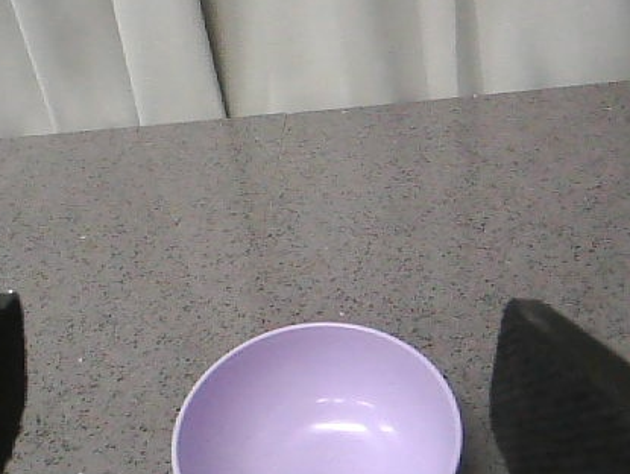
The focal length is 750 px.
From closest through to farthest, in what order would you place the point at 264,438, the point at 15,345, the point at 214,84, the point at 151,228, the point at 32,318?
the point at 15,345 < the point at 264,438 < the point at 32,318 < the point at 151,228 < the point at 214,84

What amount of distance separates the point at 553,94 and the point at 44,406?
20.49 inches

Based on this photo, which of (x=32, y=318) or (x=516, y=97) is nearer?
(x=32, y=318)

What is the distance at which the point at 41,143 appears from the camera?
2.547 ft

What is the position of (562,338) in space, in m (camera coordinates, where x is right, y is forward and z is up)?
(0.033, 0.107, -0.013)

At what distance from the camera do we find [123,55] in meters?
0.739

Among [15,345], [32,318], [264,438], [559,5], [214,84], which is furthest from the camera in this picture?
[214,84]

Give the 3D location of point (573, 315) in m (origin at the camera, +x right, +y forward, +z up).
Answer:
(0.156, 0.482, -0.047)

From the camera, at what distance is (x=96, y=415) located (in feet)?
1.510

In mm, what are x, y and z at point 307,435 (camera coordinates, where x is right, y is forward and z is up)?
(-5, 406, -102)

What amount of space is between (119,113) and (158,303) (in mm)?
314

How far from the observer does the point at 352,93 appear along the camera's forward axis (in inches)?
29.64

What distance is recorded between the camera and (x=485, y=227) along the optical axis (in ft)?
1.857

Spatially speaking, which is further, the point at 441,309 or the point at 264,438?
the point at 441,309

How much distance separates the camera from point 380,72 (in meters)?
0.740

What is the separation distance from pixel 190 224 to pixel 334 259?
13.4cm

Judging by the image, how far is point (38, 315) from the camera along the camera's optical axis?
0.545 m

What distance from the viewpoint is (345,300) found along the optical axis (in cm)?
51.6

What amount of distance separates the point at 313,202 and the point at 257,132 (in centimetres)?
14.8

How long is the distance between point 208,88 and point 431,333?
1.262 feet

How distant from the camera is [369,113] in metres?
0.738

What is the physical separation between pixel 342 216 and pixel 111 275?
184 mm

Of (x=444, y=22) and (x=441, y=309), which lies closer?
(x=441, y=309)
